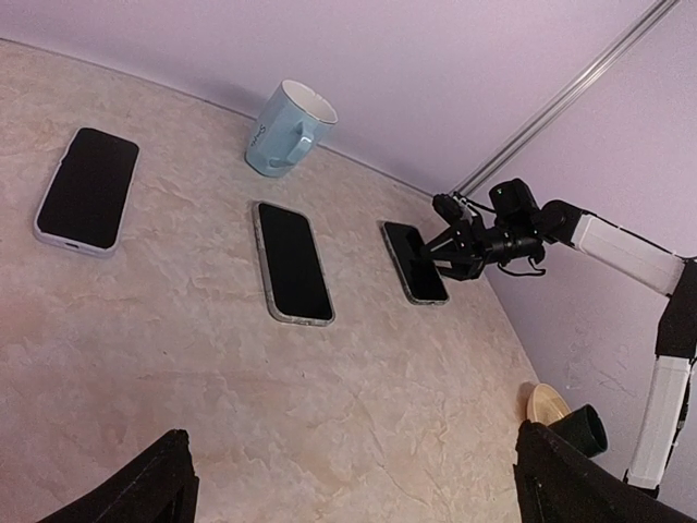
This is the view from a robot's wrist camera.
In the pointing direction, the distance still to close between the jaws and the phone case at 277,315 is twenty-three centimetres.
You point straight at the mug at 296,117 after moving six centimetres left and five centimetres up.
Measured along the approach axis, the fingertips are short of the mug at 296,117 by thirty-eight centimetres.
